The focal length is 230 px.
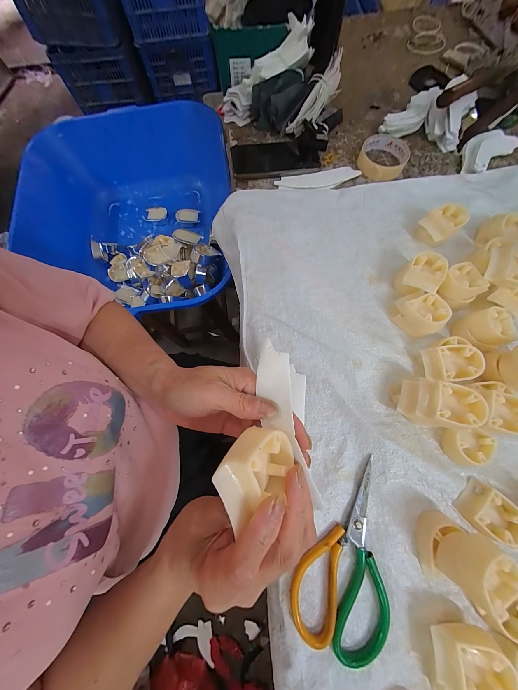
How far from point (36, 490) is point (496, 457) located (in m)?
0.477

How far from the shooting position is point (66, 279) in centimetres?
24.4

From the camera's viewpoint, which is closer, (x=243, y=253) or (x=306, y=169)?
(x=243, y=253)

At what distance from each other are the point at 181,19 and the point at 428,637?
82.46 inches

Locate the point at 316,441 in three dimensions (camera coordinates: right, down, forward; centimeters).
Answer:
(7.6, 12.6, 30.0)

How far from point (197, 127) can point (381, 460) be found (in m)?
0.850

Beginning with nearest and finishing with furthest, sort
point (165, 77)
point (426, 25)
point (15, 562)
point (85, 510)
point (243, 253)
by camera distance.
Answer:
point (15, 562) → point (85, 510) → point (243, 253) → point (426, 25) → point (165, 77)

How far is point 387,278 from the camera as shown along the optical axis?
36.5 cm

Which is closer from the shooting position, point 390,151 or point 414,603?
point 414,603

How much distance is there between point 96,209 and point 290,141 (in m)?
0.614

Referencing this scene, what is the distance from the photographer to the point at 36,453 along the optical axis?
163 millimetres

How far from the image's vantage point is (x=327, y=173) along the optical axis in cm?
43.2

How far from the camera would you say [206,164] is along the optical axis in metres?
0.676

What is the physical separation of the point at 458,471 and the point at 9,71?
2809 millimetres

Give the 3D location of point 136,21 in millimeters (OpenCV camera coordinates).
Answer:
(-584, -1538, 1089)

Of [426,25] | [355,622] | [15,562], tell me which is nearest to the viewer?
[15,562]

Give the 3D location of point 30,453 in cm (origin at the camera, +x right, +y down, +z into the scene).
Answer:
(-15.9, 7.6, 16.0)

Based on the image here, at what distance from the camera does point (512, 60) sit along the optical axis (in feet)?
1.436

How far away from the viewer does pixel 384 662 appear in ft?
0.776

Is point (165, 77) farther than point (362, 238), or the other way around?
point (165, 77)

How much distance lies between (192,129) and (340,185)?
47.6 centimetres

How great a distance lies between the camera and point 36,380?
166 mm

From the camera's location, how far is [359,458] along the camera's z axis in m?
0.293
